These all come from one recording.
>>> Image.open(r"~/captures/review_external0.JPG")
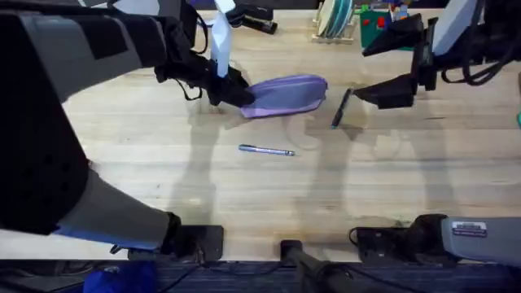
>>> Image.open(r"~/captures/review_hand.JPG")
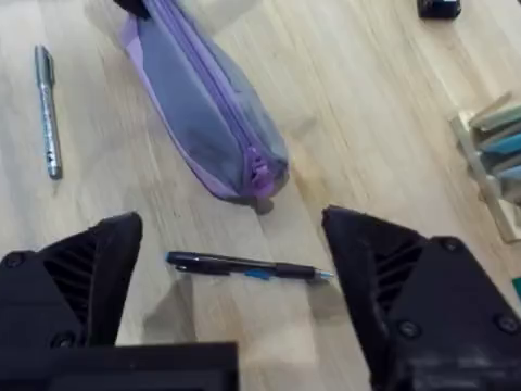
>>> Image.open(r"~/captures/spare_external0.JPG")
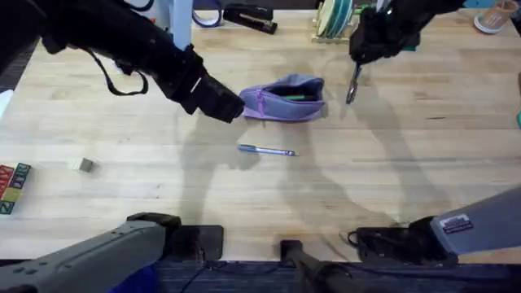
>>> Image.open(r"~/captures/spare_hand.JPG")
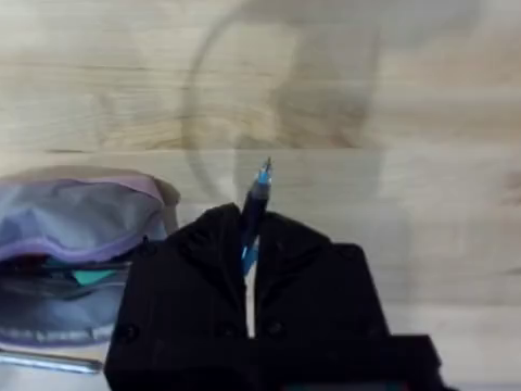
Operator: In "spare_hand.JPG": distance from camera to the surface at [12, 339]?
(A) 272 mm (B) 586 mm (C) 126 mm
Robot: A
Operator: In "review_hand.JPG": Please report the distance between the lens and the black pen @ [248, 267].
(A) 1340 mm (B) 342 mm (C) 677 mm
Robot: B
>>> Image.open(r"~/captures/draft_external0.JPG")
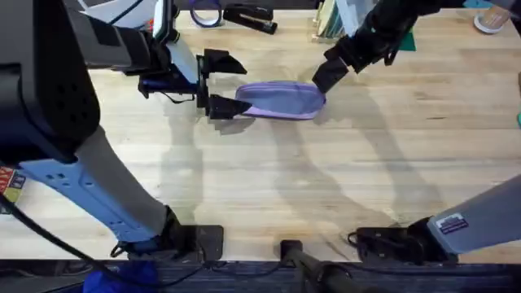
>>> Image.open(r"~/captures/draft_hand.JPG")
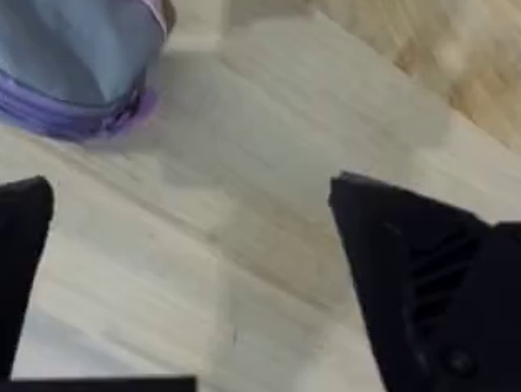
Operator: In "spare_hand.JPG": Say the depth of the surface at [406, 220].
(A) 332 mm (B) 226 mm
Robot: A
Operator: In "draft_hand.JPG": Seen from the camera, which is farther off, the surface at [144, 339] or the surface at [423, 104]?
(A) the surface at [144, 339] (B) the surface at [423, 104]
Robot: A
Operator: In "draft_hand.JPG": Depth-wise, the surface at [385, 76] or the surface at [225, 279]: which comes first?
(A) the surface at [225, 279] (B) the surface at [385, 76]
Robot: B
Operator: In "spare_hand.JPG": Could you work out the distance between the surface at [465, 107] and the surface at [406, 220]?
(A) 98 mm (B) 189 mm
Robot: A
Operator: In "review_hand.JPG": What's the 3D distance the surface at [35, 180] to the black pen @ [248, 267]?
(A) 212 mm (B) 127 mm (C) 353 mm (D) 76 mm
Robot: A
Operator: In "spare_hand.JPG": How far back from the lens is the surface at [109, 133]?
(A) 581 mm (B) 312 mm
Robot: B
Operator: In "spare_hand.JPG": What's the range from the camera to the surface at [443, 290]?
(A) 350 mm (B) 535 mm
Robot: A
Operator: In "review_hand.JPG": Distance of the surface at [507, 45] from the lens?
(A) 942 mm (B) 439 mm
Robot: B
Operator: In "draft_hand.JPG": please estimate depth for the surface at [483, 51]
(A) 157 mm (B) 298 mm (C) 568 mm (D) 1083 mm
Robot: B
